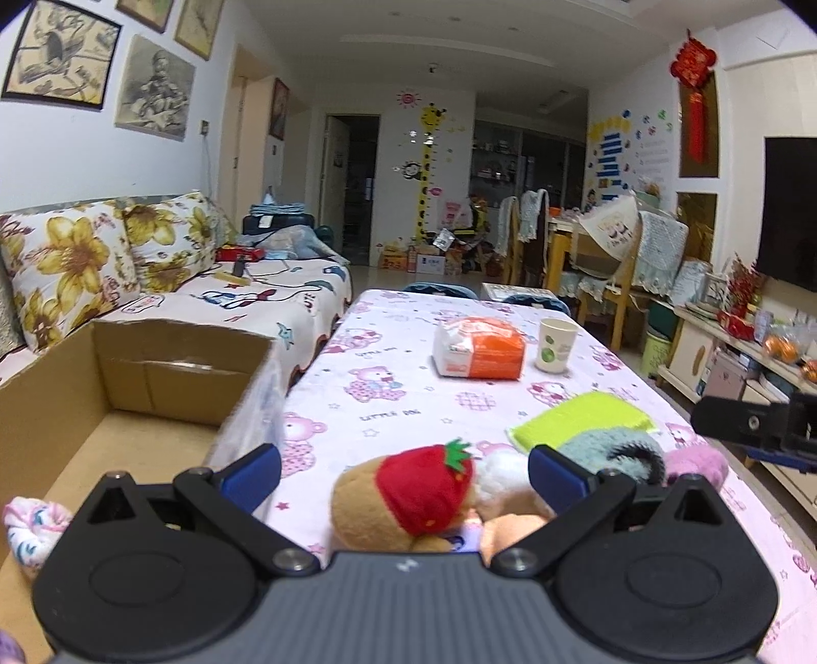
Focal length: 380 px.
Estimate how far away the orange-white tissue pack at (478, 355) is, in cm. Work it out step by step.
True span: about 8.8 cm
Edge pixels: (478, 379), (480, 317)
Span in the image = sqrt((480 - 478)^2 + (379 - 317)^2) = 62 px
Distance = focal length * true span / span in the image = 380 * 8.8 / 62 = 53.9 cm
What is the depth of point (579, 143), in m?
3.942
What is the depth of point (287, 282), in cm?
141.6
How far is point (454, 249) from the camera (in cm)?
399.6
